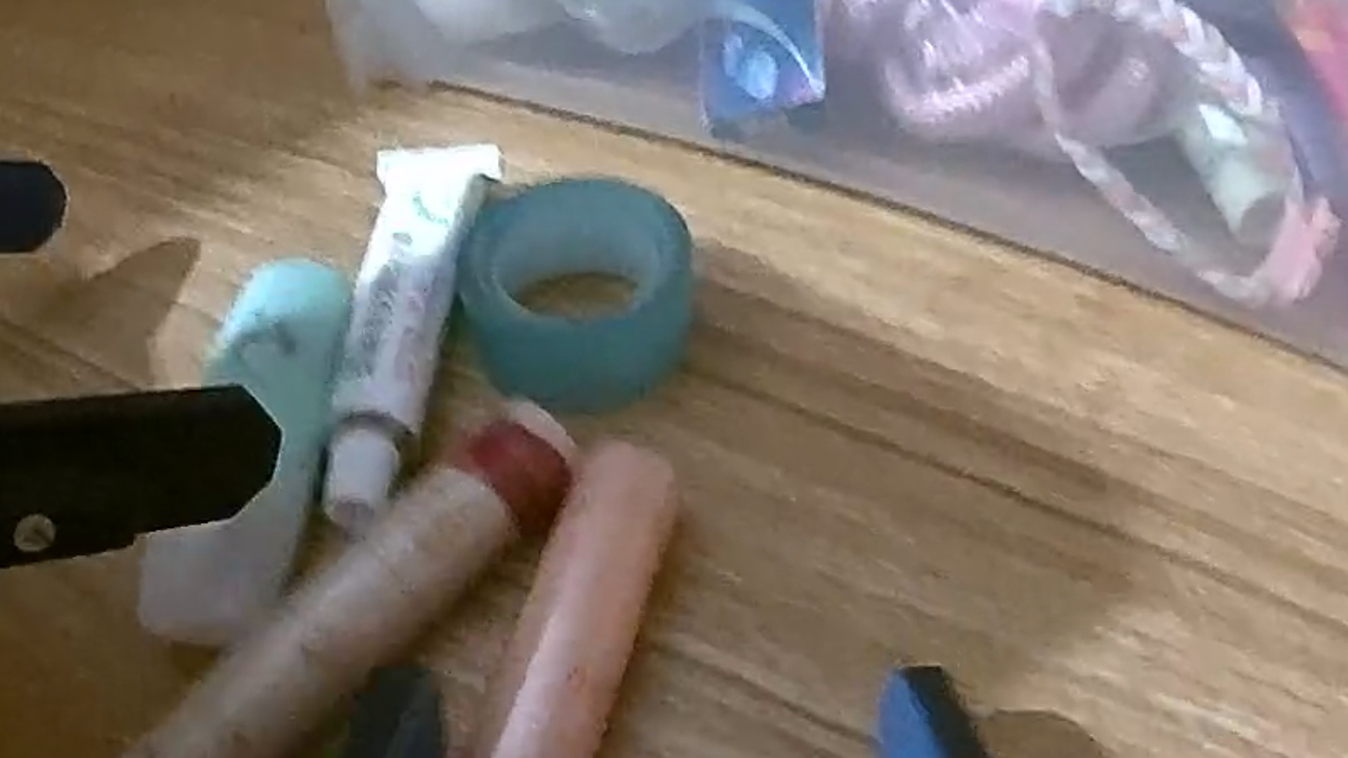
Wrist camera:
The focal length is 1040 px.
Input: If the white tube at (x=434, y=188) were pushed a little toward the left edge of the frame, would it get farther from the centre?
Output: yes
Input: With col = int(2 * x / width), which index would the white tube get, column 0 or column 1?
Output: column 0
